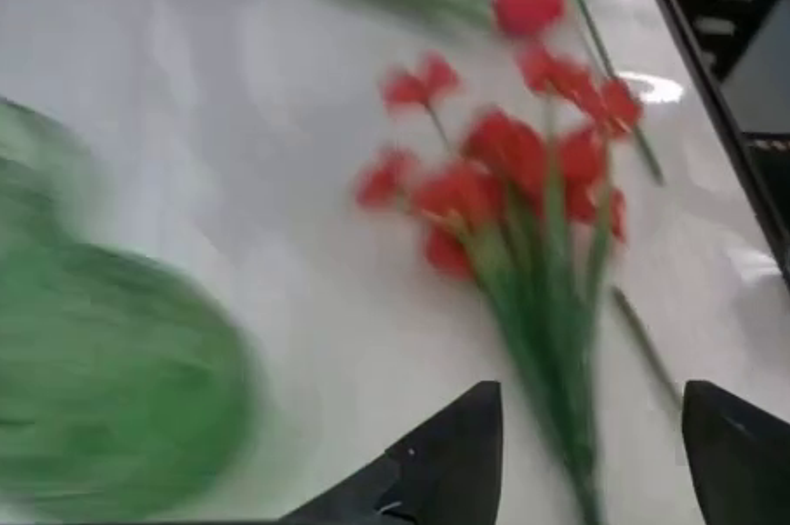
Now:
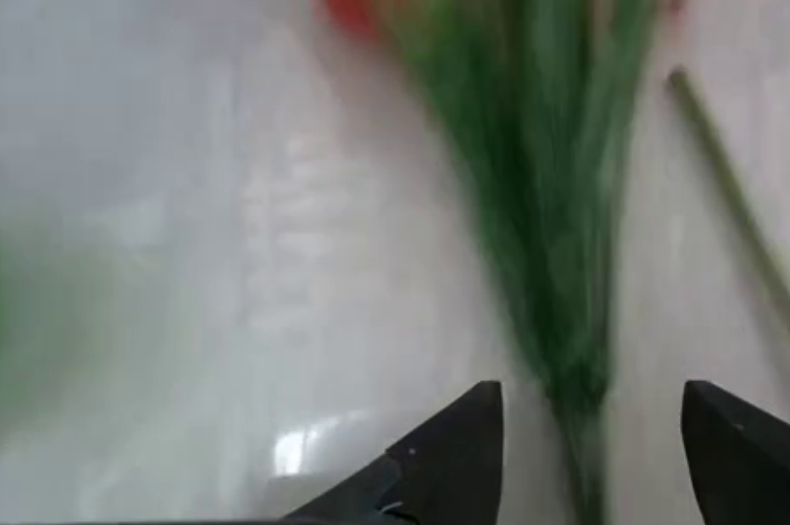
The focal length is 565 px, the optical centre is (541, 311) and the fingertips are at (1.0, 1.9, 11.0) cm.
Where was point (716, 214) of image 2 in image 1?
[644, 368]
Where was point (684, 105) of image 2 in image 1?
[621, 306]
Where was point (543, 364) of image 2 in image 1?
[563, 449]
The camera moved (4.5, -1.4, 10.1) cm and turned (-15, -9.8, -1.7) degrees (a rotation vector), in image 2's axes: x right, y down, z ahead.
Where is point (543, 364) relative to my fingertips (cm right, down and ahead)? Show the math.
Same point in image 1: (563, 449)
Lens distortion: small
Without the rotation = (563, 449) rotated by (15, 9.8, 1.7) degrees = (658, 301)
Shift in x = 658 - 543 = 115 px
Pixels from centre = 658 - 541 = 117 px
Depth = (focal length * move right - pixels from centre * move ahead) / shift = (565 * 4.5 - 117 * 10.1) / 115 = (2542.5 - 1181.7) / 115 = 1360.8 / 115 = 11.8 cm
Right of the camera = (x - centre x) * depth / focal length = (543 - 541) * 11.8 / 565 = 0.0 cm
Down from the camera = (y - centre y) * depth / focal length = (364 - 311) * 11.8 / 565 = 1.1 cm
Offset = (right, down, depth) - fingertips = (0.0, 1.1, 11.8) - (1.0, 1.9, 11.0) = (-1.0, -0.8, 0.8) cm
Would closing now pinch that exact spot? maybe
